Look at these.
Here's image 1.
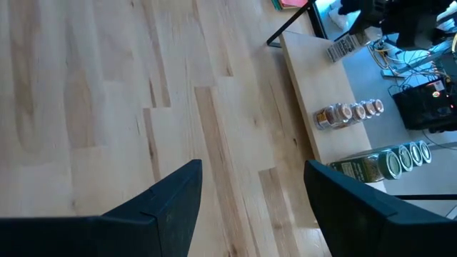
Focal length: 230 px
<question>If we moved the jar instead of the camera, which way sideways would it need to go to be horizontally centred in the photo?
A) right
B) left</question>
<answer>B</answer>
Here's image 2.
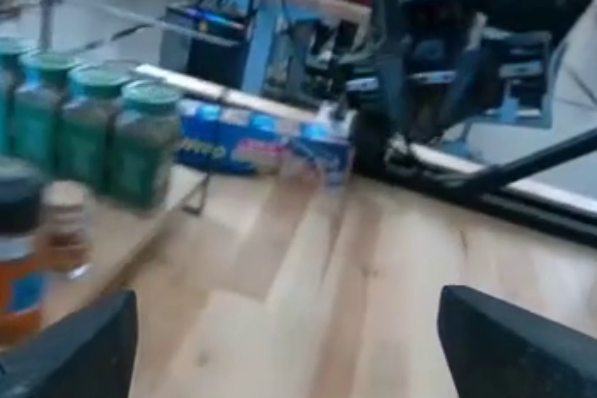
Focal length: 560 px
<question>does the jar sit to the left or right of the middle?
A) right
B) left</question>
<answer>B</answer>
